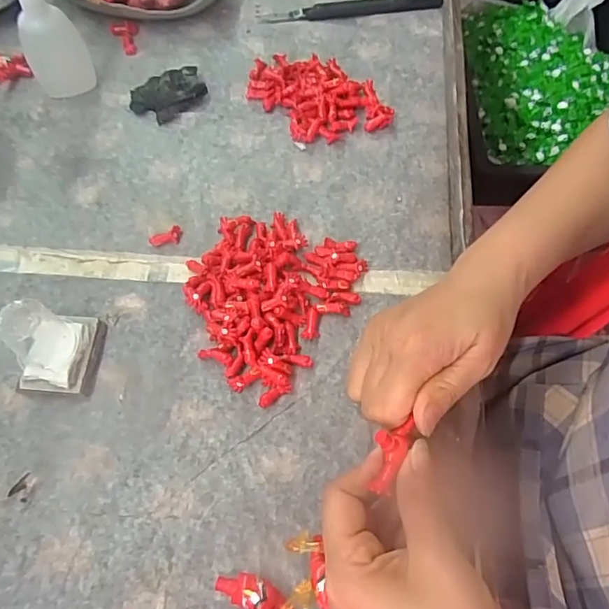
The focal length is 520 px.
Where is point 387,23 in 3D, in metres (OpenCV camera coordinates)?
(0.074, -0.248, 0.464)

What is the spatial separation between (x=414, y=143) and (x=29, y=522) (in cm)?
36.2

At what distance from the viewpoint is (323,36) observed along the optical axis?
458 millimetres

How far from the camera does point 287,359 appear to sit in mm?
316

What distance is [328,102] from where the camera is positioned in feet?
1.330

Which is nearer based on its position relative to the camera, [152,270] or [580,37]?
[152,270]

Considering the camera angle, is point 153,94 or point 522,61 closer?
point 153,94

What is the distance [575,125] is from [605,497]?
2.095 ft

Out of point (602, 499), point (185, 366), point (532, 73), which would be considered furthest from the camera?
point (532, 73)

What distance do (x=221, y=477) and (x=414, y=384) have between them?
0.401ft

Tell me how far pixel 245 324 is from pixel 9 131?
259mm

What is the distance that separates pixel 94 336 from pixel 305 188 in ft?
0.595

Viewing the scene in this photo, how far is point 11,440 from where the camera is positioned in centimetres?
29.8

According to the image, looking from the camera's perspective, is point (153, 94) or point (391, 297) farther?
point (153, 94)

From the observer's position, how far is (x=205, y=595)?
26.3cm

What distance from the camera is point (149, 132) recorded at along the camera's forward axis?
16.07 inches

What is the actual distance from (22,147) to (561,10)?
2.736 ft

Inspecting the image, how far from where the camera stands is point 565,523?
10.88 inches

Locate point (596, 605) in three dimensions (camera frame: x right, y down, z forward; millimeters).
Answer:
(148, 152, 258)

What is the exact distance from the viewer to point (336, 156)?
0.397 m

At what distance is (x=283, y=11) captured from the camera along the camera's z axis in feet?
1.531

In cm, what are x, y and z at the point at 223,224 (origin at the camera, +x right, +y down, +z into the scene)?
(-5.6, -5.5, 36.0)

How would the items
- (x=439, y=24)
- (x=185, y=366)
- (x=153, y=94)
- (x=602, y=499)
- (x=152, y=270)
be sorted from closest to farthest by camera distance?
(x=602, y=499) → (x=185, y=366) → (x=152, y=270) → (x=153, y=94) → (x=439, y=24)
